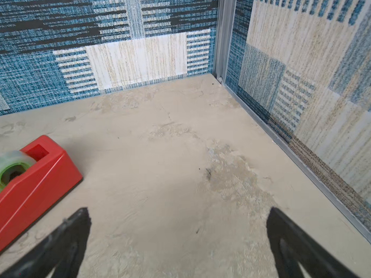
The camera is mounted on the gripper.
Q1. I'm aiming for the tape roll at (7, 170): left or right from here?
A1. Left.

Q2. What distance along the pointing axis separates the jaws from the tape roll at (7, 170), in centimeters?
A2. 10.1 centimeters.

